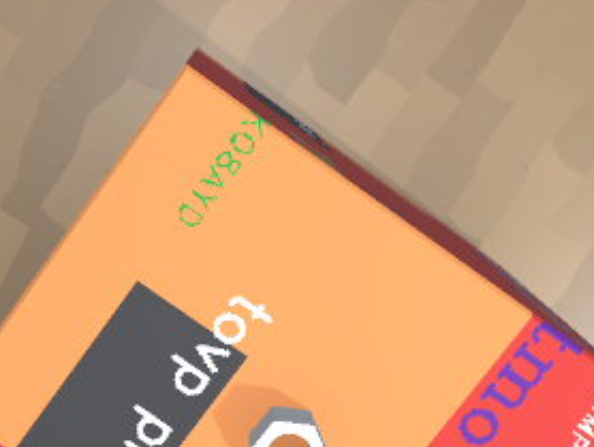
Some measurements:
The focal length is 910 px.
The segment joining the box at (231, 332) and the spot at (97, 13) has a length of twelve centimetres.
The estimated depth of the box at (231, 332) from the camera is seventeen centimetres.
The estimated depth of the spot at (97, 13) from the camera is twenty-five centimetres.
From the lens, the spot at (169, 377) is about seventeen centimetres away.
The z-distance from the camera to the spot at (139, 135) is sixteen centimetres.
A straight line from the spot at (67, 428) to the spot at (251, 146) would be seven centimetres long.
